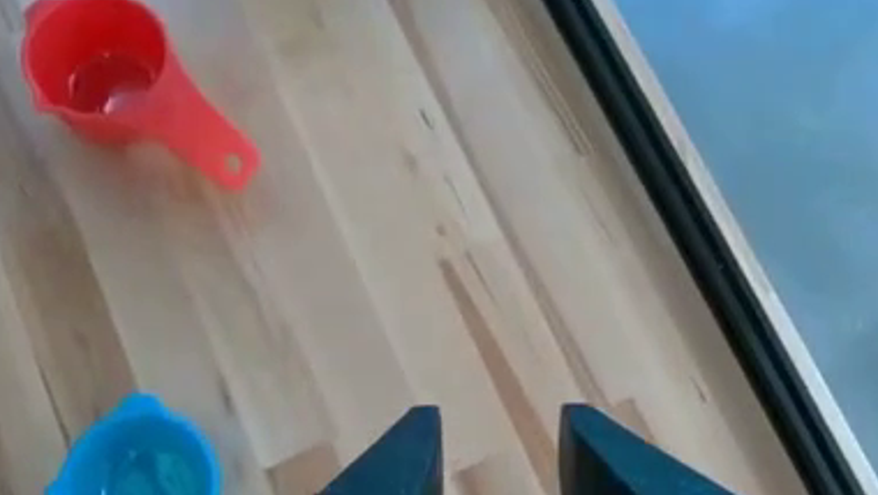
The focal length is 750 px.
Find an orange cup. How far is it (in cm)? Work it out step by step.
Pixel: (107, 77)
Edge pixels: (29, 28), (246, 137)
Size in pixels = sqrt((246 - 29)**2 + (137 - 28)**2) = 243 px
True size ~ 13.0 cm
Depth = focal length * true size / size in pixels = 750 * 13.0 / 243 = 40.1 cm
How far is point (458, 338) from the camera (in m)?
0.431
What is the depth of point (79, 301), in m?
0.411
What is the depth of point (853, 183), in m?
1.494
